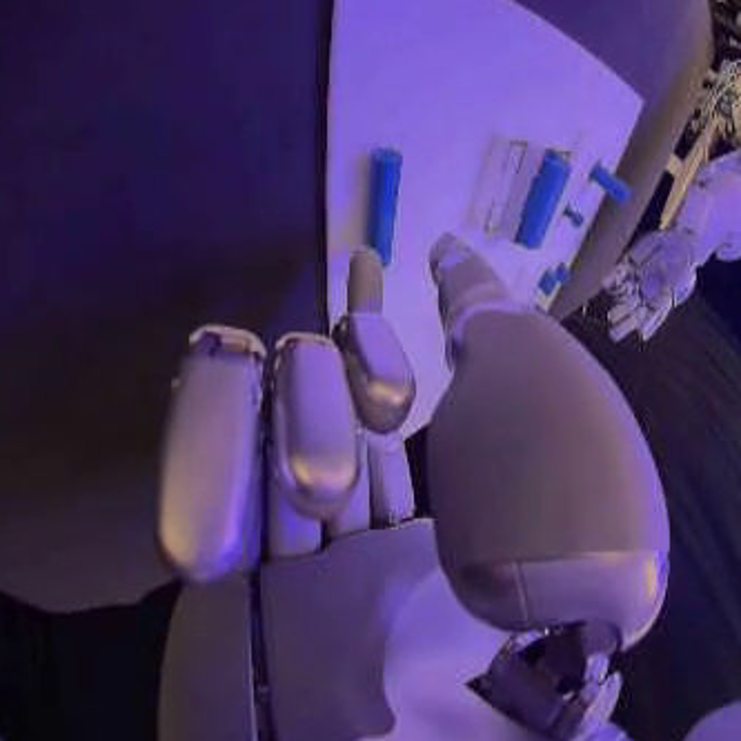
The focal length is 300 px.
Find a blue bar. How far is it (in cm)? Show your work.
Position in the image: (552, 179)
Edges: (524, 246), (559, 157)
Apparent span = sqrt((559 - 524)^2 + (246 - 157)^2) = 96 px
Physical span ≈ 6.3 cm
Distance from the camera = focal length * physical span / apparent span = 300 * 6.3 / 96 = 19.7 cm
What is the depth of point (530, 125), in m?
0.19
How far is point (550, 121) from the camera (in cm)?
19.5
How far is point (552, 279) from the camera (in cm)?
34.3
